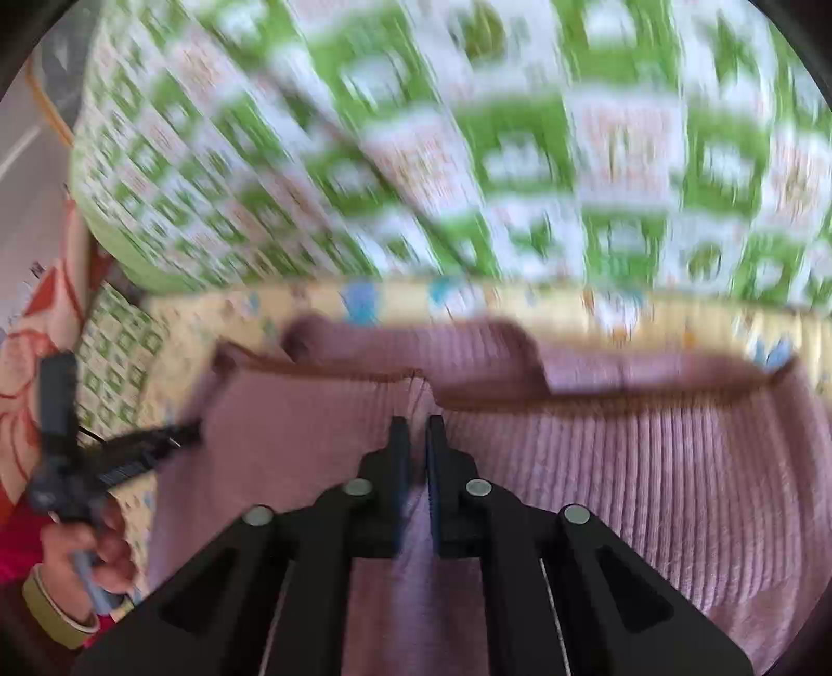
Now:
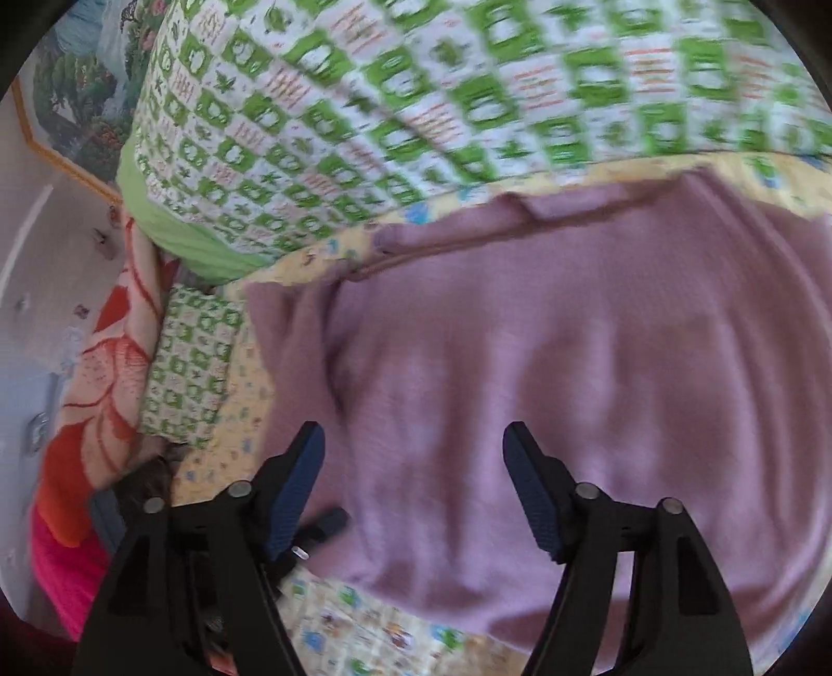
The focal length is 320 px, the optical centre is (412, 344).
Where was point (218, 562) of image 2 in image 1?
on the gripper
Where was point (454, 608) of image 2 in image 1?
out of view
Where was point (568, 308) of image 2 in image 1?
hidden
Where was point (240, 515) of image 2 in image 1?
on the gripper
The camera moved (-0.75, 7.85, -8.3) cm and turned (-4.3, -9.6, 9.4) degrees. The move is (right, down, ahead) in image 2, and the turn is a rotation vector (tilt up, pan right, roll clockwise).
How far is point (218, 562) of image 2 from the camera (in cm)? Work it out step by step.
Match in image 1: it moves with the camera, so can't triangulate
Depth ~ 4.7 cm
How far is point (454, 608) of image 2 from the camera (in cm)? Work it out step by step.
Match in image 1: out of view, so can't triangulate
Depth ~ 15.9 cm
